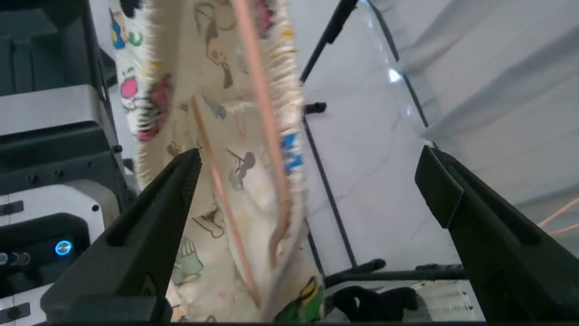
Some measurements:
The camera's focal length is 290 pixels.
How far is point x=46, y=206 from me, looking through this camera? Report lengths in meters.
0.331
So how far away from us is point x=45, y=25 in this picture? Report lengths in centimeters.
38.6
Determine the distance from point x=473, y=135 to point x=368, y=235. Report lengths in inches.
22.6
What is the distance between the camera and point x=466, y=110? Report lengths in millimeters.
1120
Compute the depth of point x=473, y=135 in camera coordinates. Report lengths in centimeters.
114.9
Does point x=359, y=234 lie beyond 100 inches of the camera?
No.
